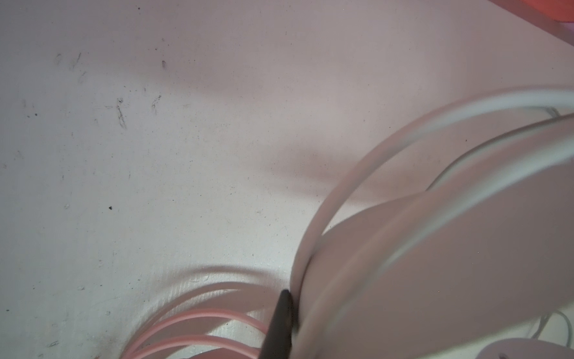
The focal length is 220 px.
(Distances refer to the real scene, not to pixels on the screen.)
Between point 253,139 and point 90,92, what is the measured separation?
0.13 m

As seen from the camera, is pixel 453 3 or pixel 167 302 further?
pixel 453 3

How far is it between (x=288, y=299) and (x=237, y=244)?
140 millimetres

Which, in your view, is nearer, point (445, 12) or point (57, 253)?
point (57, 253)

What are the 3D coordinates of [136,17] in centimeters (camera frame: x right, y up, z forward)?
(-12.0, 12.1, 18.0)

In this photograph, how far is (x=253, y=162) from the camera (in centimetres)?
21.2

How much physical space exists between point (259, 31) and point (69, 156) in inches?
7.21

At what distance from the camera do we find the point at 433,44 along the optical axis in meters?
0.25

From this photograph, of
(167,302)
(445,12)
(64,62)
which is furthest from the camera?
(445,12)

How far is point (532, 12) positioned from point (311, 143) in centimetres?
38.4

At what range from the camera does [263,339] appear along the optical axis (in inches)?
9.12

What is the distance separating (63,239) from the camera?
0.18m

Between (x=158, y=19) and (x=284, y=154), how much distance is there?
146 millimetres

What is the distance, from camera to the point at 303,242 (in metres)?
0.09

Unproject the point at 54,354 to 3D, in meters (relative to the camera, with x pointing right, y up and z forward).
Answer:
(-0.192, -0.136, 0.189)

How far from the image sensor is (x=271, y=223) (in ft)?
0.73

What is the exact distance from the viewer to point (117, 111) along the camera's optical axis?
7.19 inches

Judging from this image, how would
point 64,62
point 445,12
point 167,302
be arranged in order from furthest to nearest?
point 445,12, point 167,302, point 64,62

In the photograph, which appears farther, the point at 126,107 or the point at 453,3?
the point at 453,3

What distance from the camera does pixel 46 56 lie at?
6.66 inches

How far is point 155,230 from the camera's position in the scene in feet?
0.65

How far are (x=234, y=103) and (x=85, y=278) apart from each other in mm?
186

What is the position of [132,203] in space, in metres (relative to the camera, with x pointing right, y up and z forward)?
(-0.131, -0.019, 0.191)
